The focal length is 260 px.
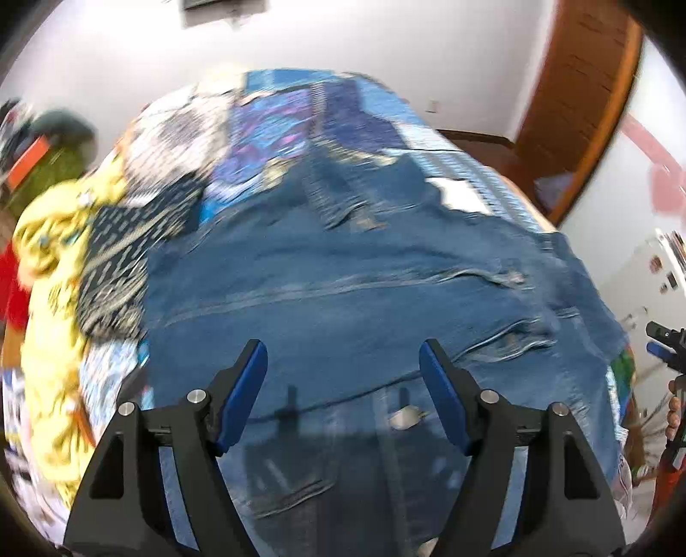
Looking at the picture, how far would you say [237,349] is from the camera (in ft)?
0.657

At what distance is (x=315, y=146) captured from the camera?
28.8cm

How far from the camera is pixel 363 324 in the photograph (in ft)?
0.726

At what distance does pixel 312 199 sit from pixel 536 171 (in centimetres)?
207.9

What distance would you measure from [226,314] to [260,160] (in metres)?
0.300

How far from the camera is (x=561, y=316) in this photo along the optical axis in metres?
0.237

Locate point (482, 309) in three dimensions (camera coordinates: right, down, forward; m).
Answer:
(0.135, 0.032, 0.229)

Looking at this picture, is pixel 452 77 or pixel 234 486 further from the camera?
pixel 452 77

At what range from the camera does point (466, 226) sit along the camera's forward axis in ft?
1.038

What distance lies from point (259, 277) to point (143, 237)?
0.219 metres

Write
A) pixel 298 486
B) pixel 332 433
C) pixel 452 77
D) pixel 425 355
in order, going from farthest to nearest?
pixel 452 77, pixel 332 433, pixel 298 486, pixel 425 355

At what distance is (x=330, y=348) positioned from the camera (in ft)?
0.677

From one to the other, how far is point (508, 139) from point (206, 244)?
241.5 cm

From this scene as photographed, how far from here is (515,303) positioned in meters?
0.226

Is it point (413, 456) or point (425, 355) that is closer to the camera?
point (425, 355)

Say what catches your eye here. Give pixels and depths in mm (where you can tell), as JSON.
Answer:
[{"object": "dark dotted cloth", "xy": [124, 257], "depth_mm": 269}, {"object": "yellow patterned garment", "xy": [47, 300]}, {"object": "large blue denim garment", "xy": [343, 283], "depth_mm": 245}]

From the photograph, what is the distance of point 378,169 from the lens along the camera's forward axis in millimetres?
326

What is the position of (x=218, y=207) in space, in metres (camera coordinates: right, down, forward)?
(-0.181, -0.100, 0.342)
